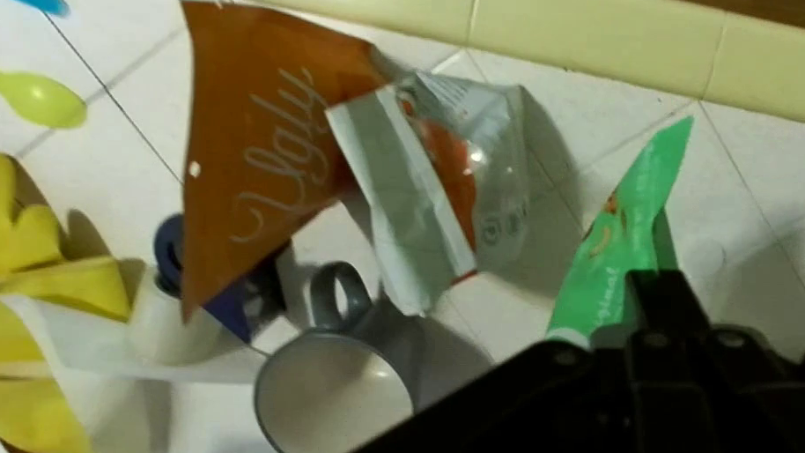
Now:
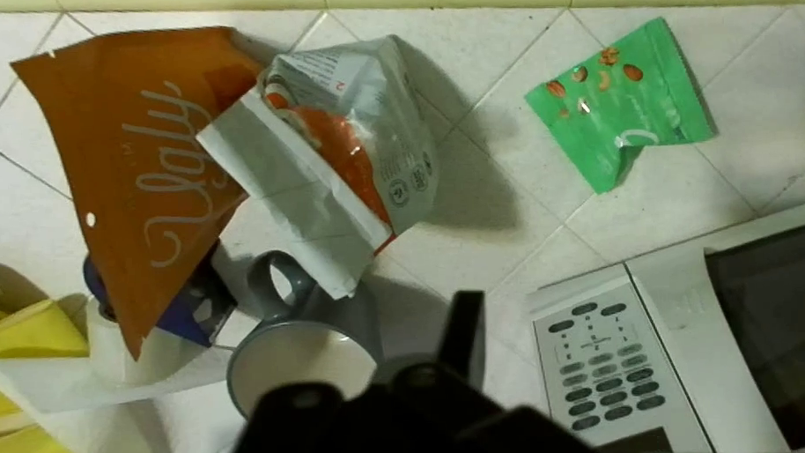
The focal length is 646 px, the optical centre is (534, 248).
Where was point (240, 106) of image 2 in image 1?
[374, 98]
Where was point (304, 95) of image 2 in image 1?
[429, 111]
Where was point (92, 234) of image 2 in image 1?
[190, 185]
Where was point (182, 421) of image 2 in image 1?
[190, 416]
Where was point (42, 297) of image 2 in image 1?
[105, 253]
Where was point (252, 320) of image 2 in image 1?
[295, 329]
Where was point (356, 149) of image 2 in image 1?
[467, 171]
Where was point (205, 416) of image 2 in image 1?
[215, 417]
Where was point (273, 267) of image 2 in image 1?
[337, 279]
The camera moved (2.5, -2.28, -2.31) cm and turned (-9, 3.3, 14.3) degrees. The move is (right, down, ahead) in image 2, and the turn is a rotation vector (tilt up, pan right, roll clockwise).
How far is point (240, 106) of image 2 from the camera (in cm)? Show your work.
Match in image 1: (374, 98)
Lens distortion: small
With the camera's turn undone = (374, 98) rotated by (9, -3.3, -14.3) degrees = (278, 36)
Shift in y = 36 - 106 = -70 px
Pixels from centre = 36 - 248 = -212 px
Depth = (focal length * move down - pixels from centre * move ahead) / shift = (646 * (-2.28) - (-212) * (-2.31)) / (-70) = (-1472.88 - 489.72) / (-70) = -1962.6 / (-70) = 28.0 cm
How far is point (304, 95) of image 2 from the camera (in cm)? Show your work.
Match in image 1: (429, 111)
Lens distortion: small
With the camera's turn undone = (429, 111) rotated by (9, -3.3, -14.3) degrees = (340, 36)
Shift in y = 36 - 95 = -59 px
Pixels from centre = 36 - 248 = -212 px
Depth = (focal length * move down - pixels from centre * move ahead) / shift = (646 * (-2.28) - (-212) * (-2.31)) / (-59) = (-1472.88 - 489.72) / (-59) = -1962.6 / (-59) = 33.3 cm
